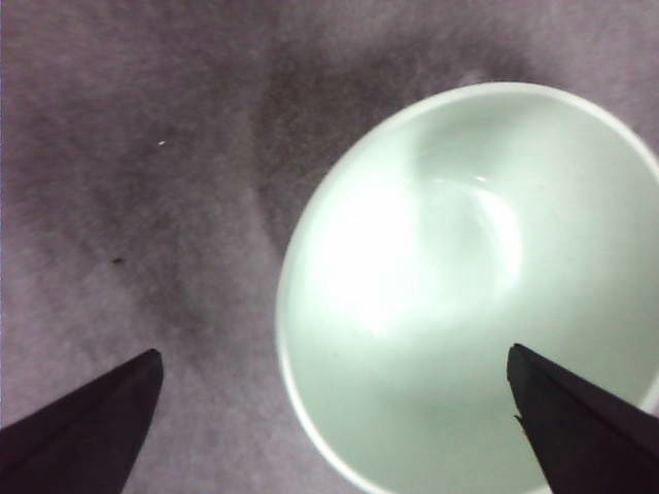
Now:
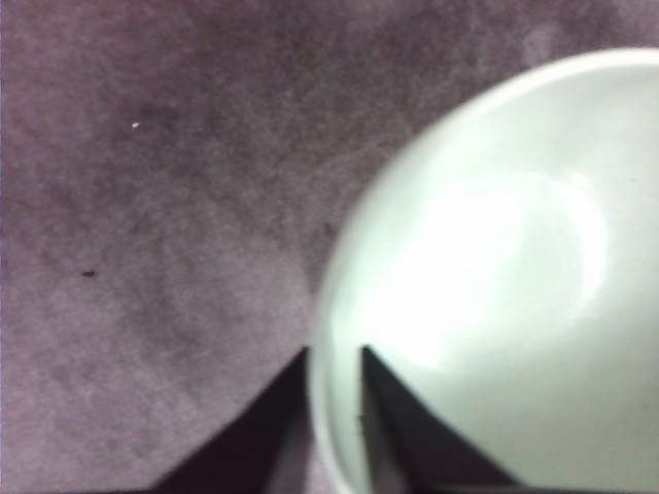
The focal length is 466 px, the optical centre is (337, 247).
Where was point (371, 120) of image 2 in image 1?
[343, 141]
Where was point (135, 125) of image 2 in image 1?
[161, 143]
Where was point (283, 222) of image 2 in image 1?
[274, 221]
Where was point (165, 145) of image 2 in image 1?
[183, 159]
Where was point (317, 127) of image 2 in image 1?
[301, 146]
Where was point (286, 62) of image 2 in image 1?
[278, 97]
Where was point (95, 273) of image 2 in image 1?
[122, 260]
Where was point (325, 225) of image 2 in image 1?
hidden
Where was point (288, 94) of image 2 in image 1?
[279, 121]
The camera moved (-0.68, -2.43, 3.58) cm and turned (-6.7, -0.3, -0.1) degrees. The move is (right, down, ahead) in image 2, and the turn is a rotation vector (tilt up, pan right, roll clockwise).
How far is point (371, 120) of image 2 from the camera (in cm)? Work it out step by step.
In image 1: (343, 141)
Lens distortion: small
Without the rotation = (343, 141) rotated by (6.7, 0.3, 0.1) degrees = (346, 82)
Disparity in y = 82 - 120 = -38 px
Pixels from centre = 82 - 247 = -165 px
Depth = (focal length * move down - pixels from centre * move ahead) / disparity = (466 * (-2.43) - (-165) * 3.58) / (-38) = (-1132.38 - (-590.7)) / (-38) = -541.68 / (-38) = 14.3 cm
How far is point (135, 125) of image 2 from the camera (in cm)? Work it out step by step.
In image 1: (161, 143)
Lens distortion: small
Without the rotation = (161, 143) rotated by (6.7, 0.3, 0.1) degrees = (158, 84)
Disparity in y = 84 - 125 = -41 px
Pixels from centre = 84 - 247 = -163 px
Depth = (focal length * move down - pixels from centre * move ahead) / disparity = (466 * (-2.43) - (-163) * 3.58) / (-41) = (-1132.38 - (-583.54)) / (-41) = -548.84 / (-41) = 13.4 cm
